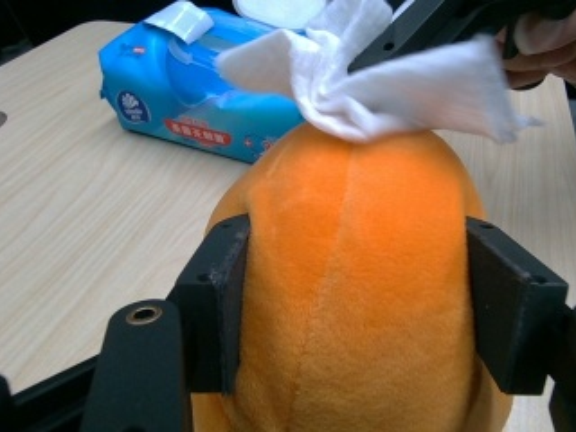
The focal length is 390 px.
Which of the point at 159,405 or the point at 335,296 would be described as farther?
the point at 335,296

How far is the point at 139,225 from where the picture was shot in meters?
0.273

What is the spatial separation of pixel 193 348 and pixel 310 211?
0.118 feet

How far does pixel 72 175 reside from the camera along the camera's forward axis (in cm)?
31.8

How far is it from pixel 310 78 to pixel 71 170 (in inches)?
11.11

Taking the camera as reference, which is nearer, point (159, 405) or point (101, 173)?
point (159, 405)

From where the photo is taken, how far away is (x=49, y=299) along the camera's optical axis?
0.238m

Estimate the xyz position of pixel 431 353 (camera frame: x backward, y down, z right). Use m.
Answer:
(-0.076, 0.028, 0.029)

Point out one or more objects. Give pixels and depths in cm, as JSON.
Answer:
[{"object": "plush", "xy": [350, 270], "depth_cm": 7.9}, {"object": "wipe", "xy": [404, 85], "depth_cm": 11.0}]

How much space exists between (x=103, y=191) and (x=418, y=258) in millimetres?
276

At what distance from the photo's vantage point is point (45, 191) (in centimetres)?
30.7

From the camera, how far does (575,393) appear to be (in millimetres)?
62

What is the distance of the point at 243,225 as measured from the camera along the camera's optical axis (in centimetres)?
9.2

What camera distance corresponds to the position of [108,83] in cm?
31.8

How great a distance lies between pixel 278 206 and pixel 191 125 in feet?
0.752

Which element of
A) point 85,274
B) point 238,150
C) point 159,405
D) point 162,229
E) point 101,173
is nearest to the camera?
point 159,405

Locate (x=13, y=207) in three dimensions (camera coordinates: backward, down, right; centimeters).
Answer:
(-29.7, -0.6, -19.8)

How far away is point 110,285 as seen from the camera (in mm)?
241
